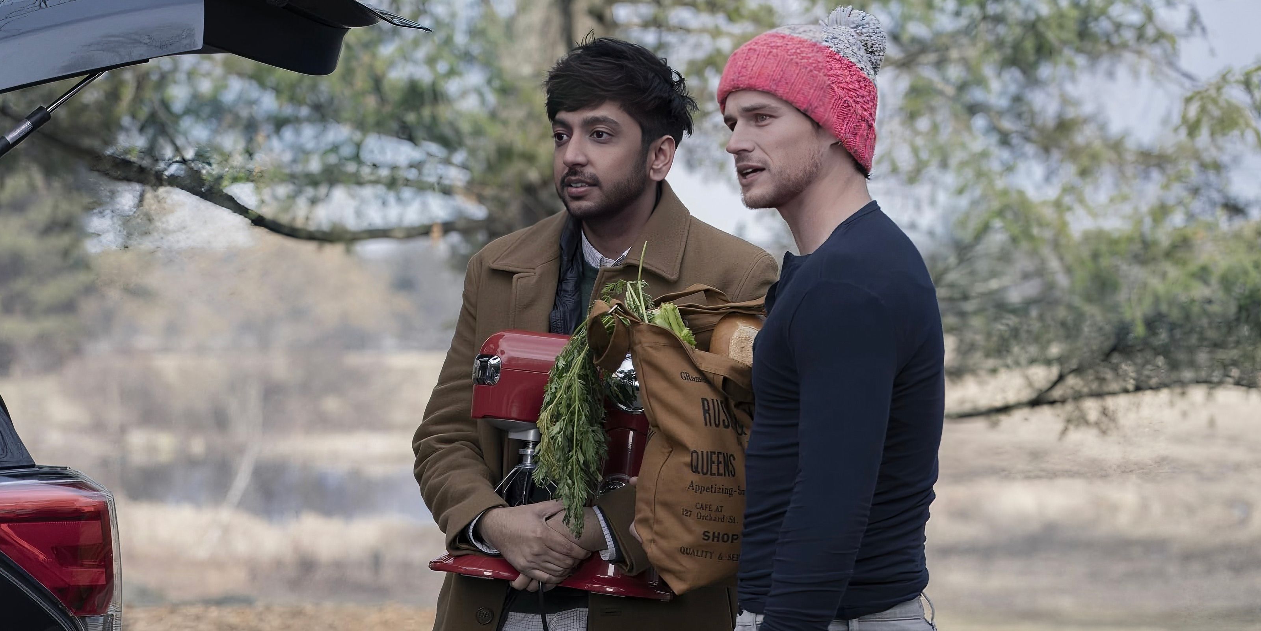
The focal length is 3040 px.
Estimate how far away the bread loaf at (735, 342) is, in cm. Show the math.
Edge pixels: (756, 315), (743, 364)
Real size ~ 6.2 cm
Size in the image = sqrt((756 - 743)**2 + (364 - 315)**2) = 51 px
Distance from the camera = focal length * real size / size in the image = 3040 * 6.2 / 51 = 369.6 cm
